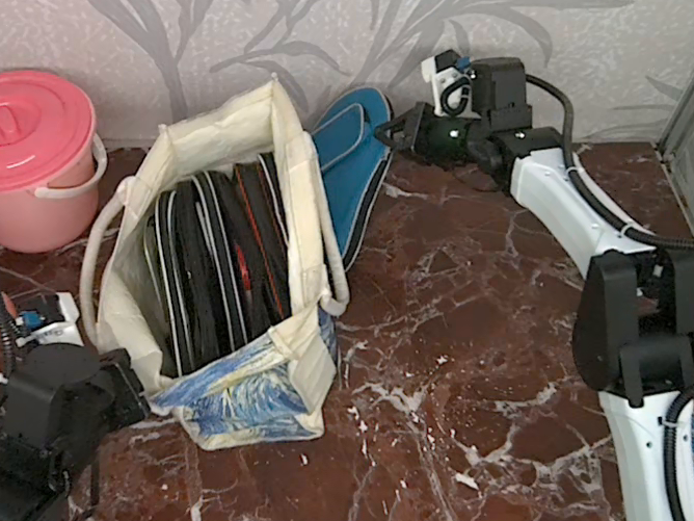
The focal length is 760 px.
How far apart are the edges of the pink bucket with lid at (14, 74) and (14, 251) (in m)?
0.25
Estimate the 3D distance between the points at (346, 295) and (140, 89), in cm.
49.0
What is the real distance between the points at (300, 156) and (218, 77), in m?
0.38
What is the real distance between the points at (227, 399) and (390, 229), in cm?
41.9
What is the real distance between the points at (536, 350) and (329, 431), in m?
0.30
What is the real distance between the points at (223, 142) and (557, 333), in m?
0.51
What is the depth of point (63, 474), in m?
0.61
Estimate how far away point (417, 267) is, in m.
1.08
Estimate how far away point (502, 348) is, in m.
1.00
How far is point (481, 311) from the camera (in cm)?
103.9
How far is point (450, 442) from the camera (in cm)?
91.9
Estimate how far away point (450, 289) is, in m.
1.06
